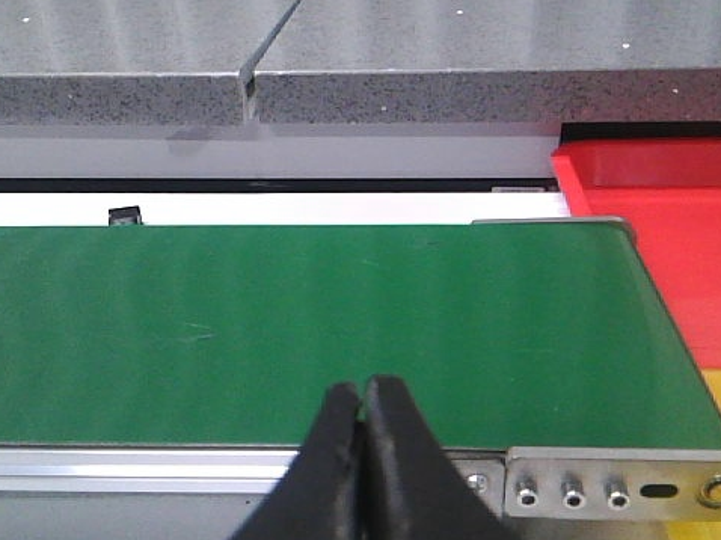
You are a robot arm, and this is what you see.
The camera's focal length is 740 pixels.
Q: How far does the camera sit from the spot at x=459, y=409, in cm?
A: 26.1cm
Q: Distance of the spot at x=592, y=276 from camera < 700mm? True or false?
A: true
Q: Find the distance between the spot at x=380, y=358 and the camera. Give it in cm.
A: 28.7cm
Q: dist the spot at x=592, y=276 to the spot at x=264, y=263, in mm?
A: 148mm
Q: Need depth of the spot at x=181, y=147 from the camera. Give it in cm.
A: 55.7cm
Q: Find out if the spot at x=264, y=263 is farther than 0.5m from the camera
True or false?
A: false
